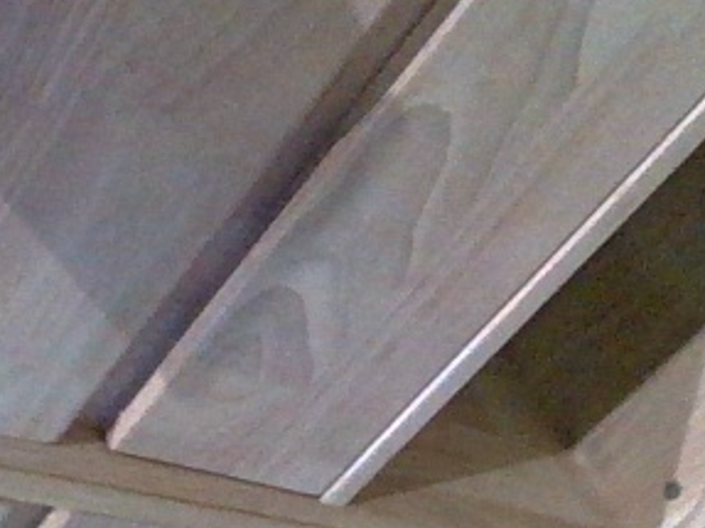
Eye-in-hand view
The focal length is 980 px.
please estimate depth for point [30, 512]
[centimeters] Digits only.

45.1

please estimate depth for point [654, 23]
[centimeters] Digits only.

39.4

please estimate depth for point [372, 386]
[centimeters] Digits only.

47.8

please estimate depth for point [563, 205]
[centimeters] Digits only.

44.3

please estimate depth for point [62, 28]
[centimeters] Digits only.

29.5

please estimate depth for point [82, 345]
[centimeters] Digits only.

38.4

